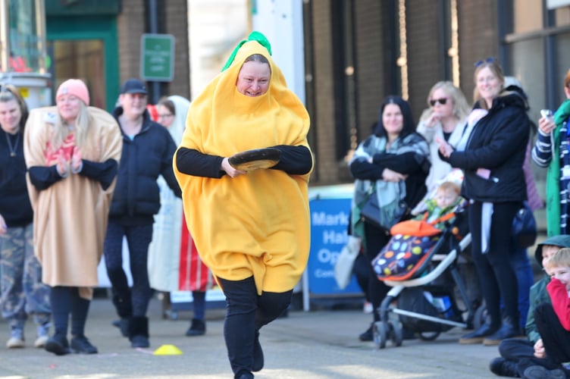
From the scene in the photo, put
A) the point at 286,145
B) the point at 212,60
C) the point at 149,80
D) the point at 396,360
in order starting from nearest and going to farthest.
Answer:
the point at 286,145 < the point at 396,360 < the point at 149,80 < the point at 212,60

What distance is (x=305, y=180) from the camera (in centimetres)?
1345

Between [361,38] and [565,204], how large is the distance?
746 inches

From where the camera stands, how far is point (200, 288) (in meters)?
20.5

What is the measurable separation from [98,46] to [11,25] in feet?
31.2

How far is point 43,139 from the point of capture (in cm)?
1748

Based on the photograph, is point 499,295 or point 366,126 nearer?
point 499,295

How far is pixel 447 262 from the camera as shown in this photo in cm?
1792

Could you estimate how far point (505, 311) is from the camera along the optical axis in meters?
17.6

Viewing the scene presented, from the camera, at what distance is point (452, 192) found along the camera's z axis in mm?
18250

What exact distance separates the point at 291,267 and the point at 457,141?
5.67 metres

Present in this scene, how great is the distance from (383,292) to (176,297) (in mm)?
4132

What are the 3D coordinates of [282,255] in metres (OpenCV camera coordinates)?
(-0.01, 0.34, 13.00)

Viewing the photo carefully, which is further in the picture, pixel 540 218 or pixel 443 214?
pixel 540 218

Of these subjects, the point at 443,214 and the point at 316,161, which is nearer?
the point at 443,214

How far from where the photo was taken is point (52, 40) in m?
34.1

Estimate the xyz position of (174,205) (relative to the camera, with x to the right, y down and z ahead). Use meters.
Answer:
(-0.93, 0.14, 21.27)

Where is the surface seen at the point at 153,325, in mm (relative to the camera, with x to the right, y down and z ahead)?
(-1143, 1182, 21906)

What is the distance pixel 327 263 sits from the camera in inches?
922

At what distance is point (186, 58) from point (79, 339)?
55.5ft

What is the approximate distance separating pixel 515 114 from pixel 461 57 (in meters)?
10.3

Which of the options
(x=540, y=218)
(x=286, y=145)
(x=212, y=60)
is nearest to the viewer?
(x=286, y=145)

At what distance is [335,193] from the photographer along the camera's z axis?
964 inches
